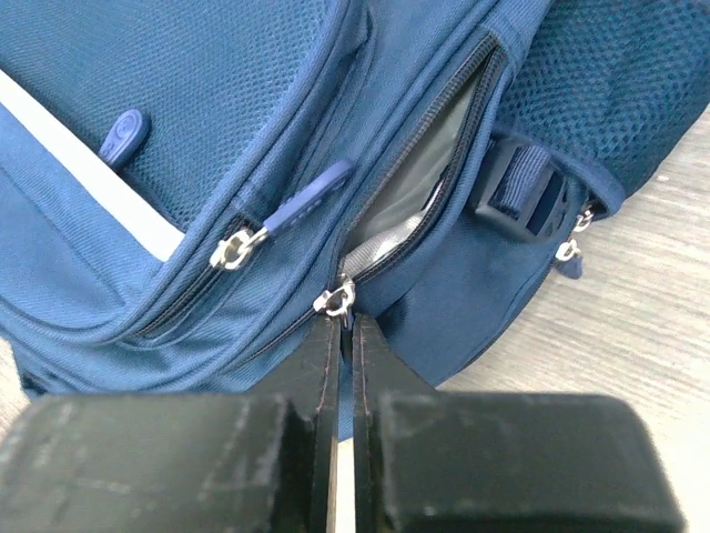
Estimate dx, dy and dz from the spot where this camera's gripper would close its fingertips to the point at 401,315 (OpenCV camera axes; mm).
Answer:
(20, 1, 17)

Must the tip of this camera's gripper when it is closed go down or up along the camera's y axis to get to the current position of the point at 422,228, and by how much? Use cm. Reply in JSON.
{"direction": "up", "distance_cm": 3.0}

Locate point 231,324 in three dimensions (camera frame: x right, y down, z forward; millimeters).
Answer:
(-42, 19, 144)

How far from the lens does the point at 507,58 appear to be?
132 millimetres

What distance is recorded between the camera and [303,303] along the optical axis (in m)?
0.14

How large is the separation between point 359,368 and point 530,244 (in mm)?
111

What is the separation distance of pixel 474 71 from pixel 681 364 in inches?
6.66

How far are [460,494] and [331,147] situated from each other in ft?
0.38

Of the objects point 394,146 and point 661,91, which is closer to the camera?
point 394,146

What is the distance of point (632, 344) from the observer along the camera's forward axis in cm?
20.8

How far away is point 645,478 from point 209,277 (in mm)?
126

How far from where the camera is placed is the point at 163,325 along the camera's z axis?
146 mm

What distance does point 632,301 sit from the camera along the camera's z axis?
0.21 m

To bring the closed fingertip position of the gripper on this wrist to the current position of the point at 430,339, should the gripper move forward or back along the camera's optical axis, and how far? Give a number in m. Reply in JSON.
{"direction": "forward", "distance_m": 0.030}

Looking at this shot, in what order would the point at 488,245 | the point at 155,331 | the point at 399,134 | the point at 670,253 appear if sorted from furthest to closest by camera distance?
the point at 670,253 → the point at 488,245 → the point at 155,331 → the point at 399,134

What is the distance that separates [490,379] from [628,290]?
8.1cm

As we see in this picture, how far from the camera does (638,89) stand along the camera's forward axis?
0.16m

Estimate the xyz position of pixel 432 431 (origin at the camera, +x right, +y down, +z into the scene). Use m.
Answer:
(0.006, 0.012, 0.032)

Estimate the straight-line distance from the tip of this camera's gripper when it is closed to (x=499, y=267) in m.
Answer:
0.07

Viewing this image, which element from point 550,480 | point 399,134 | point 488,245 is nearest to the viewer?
point 550,480

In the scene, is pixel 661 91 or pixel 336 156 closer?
pixel 336 156

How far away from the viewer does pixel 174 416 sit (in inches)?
1.30

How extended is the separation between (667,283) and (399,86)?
0.17 metres

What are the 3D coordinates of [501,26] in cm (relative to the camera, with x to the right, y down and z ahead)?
(4.3, -7.1, 12.7)

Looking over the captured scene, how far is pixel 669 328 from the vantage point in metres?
0.20

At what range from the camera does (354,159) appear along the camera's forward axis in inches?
5.06
